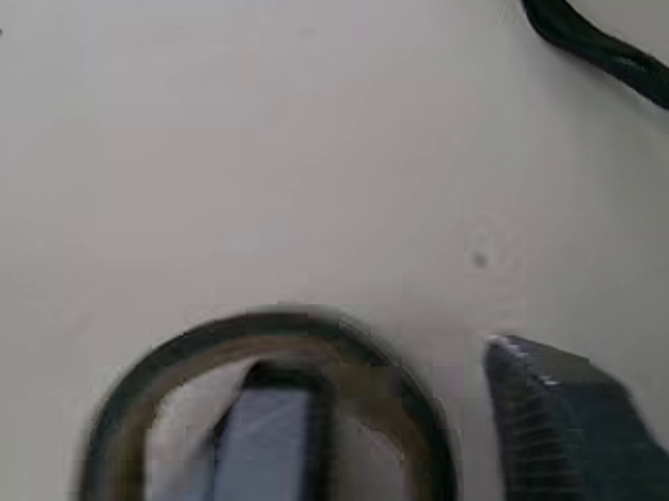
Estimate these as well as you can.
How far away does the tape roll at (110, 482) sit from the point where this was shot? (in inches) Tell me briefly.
The tape roll at (110, 482) sits about 3.5 inches away.
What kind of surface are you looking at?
A plain, pale grey or off-white surface
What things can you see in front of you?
I can see a dark ring that looks like a roll of tape, a dark ridged object, a dark object with a grey face, and part of a dark curved object.
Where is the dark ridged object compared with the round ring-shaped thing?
It is next to the ring, on its right.
